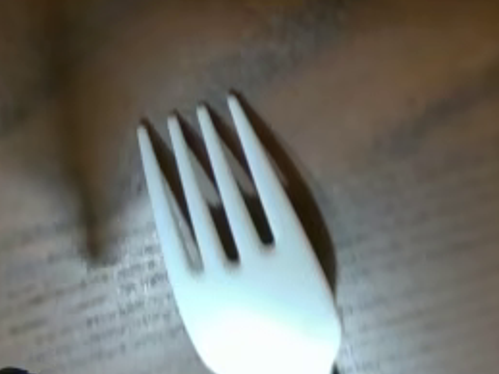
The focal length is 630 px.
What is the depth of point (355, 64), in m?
0.095
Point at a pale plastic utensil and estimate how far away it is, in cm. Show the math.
Pixel: (257, 307)
Opposite edges: (204, 362), (336, 312)
Apparent size = √((336 − 204)² + (362 − 312)²) = 141 px
True size ≈ 2.4 cm
Distance from the camera = focal length × true size / apparent size = 630 × 2.4 / 141 = 10.7 cm
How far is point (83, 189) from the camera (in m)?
0.104
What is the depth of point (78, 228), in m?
0.108
